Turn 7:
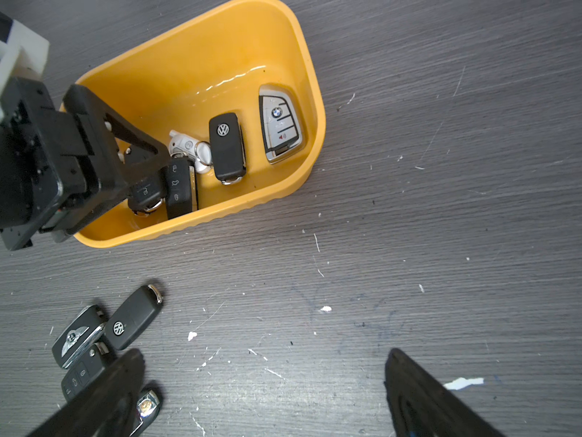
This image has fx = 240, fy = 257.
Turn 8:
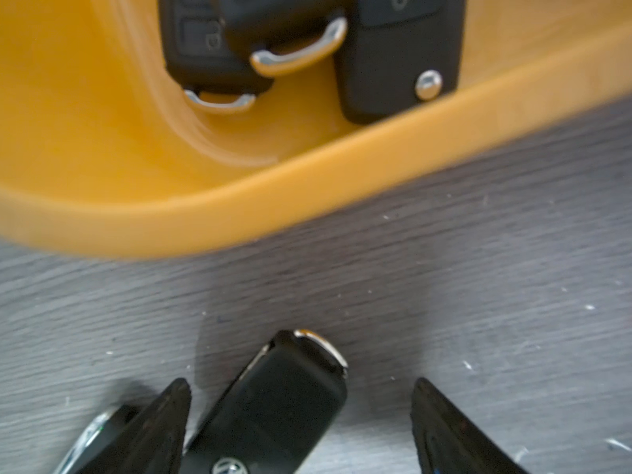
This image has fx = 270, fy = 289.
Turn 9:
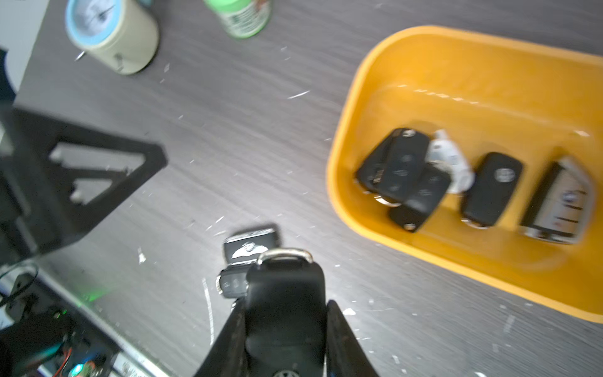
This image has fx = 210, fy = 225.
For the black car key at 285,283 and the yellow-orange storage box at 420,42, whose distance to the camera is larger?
the yellow-orange storage box
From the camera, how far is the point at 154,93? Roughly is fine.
29 centimetres
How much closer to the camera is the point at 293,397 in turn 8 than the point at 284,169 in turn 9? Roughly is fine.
17 centimetres
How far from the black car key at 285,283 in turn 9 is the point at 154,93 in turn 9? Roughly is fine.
33 centimetres
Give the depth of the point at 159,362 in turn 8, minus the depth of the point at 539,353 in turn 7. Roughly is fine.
-10 centimetres
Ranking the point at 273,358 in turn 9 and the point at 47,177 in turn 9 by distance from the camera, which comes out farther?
the point at 47,177 in turn 9
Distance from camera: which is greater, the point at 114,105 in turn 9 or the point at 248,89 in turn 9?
the point at 114,105 in turn 9
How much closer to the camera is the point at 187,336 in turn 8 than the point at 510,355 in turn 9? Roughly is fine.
11 centimetres
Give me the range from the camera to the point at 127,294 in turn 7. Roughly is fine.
26 centimetres
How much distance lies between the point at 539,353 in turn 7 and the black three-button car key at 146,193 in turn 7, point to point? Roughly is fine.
35 centimetres
